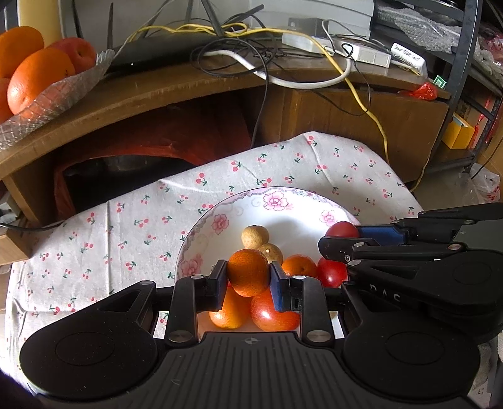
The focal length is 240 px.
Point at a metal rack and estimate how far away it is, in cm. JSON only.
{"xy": [444, 158], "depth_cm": 64.0}
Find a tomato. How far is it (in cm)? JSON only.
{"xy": [343, 229], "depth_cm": 17.3}
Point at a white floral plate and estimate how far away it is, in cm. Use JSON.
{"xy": [295, 216], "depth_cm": 24.7}
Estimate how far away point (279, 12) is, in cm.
41.7
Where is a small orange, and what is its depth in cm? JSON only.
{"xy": [247, 266], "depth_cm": 14.0}
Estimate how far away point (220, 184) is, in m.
0.291
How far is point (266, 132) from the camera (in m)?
0.401
